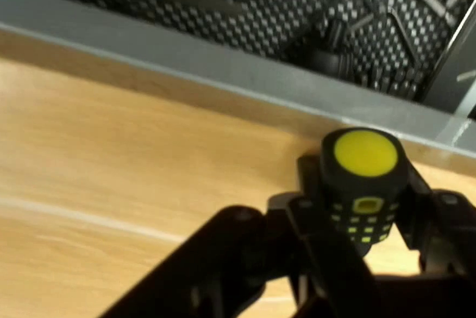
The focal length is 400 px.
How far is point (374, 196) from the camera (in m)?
0.132
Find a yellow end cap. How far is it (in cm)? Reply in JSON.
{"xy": [365, 151], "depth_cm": 14.2}
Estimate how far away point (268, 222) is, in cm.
12.0
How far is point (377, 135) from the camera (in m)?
0.147
